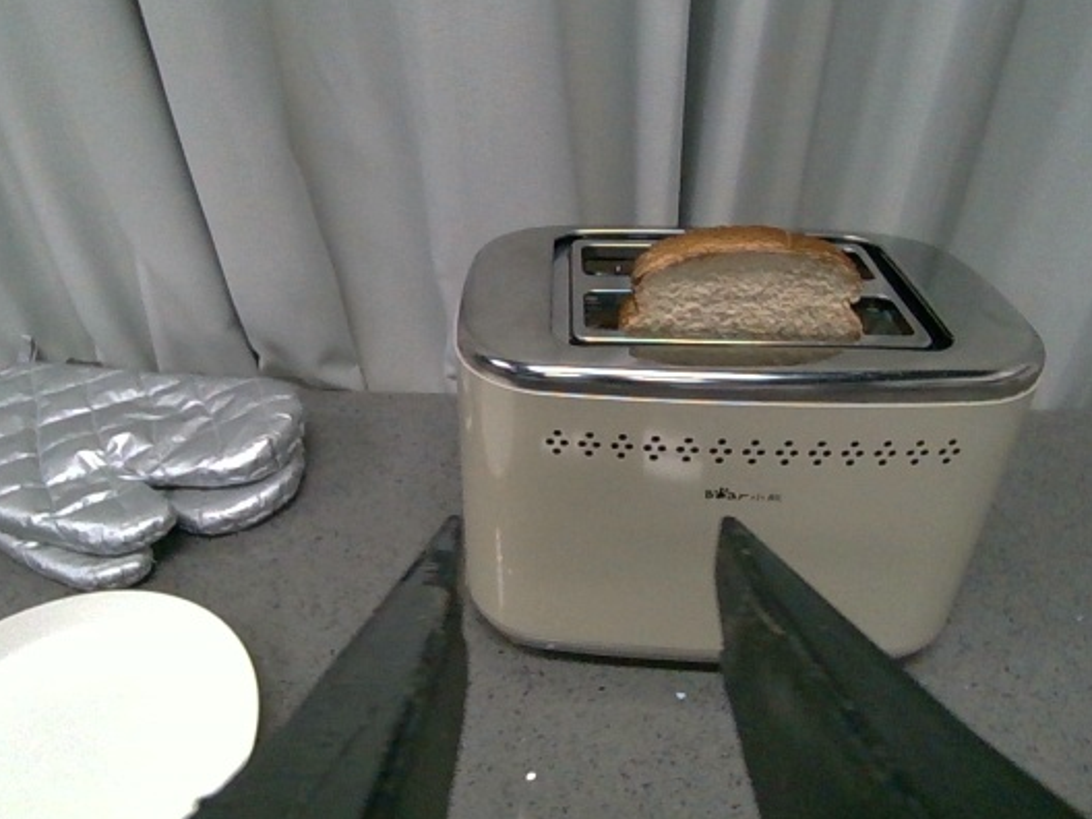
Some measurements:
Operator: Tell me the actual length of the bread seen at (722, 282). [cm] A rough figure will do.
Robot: approx. 9 centimetres
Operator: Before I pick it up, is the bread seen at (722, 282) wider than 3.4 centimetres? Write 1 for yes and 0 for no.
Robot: 1
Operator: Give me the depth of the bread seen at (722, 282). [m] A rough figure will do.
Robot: approx. 0.33 metres
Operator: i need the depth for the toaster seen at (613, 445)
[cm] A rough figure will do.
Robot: approx. 34 centimetres
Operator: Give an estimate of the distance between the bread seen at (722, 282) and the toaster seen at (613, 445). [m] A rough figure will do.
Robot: approx. 0.08 metres
